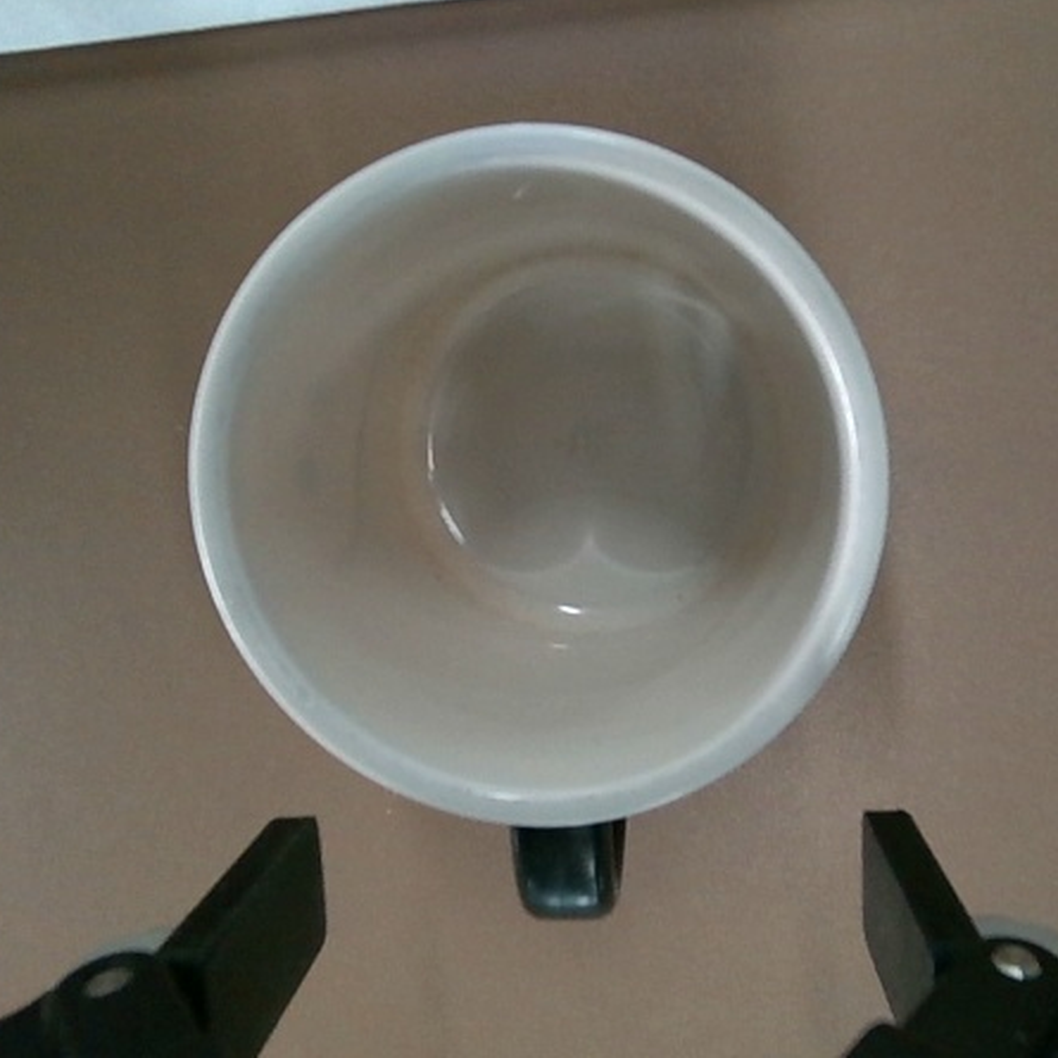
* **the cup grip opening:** 9.6 centimeters.
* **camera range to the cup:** 20.8 centimeters.
